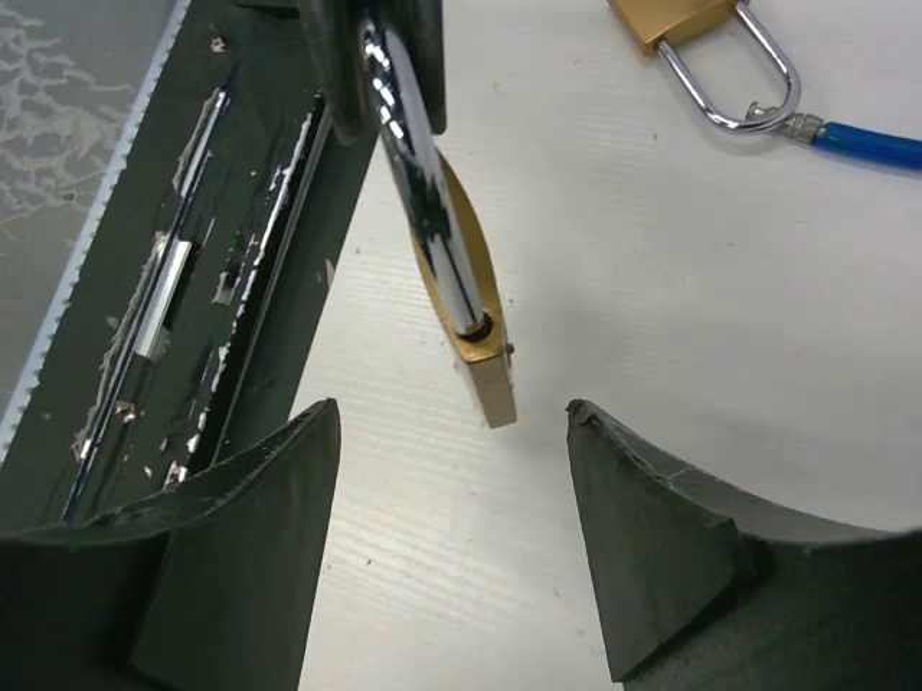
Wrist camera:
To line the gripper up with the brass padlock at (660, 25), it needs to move 10 centimeters right.
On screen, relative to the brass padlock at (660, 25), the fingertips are lower.
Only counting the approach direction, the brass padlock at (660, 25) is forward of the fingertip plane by 22 centimeters.
